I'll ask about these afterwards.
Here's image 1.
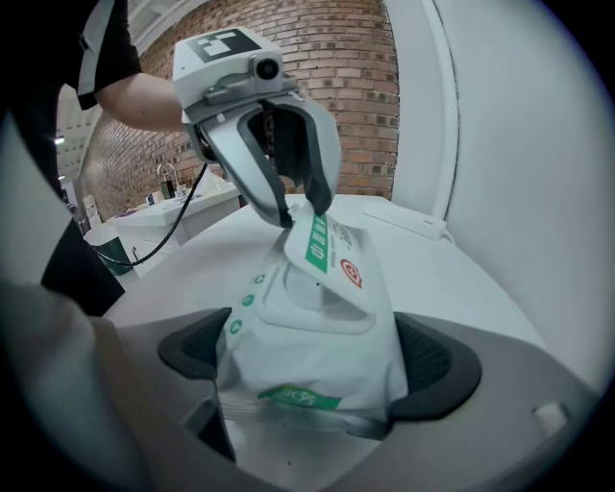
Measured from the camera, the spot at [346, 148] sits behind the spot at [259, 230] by 0.32 m.
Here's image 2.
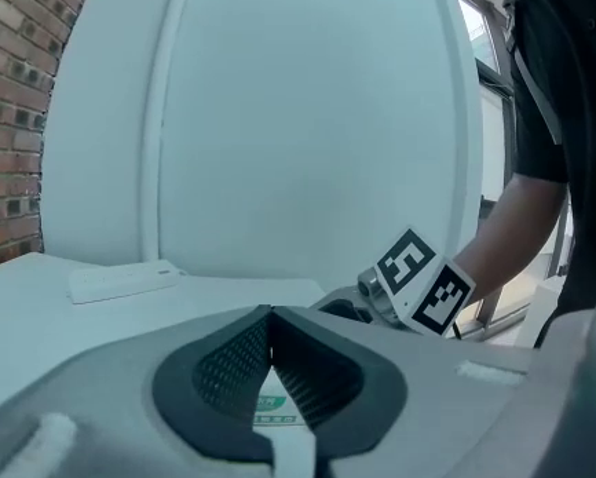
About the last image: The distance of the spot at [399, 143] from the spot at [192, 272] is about 0.66 m.
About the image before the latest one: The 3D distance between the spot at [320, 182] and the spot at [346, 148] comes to 0.69 m.
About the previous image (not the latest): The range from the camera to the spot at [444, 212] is 0.31 m.
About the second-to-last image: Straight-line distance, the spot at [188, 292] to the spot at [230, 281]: 0.06 m.
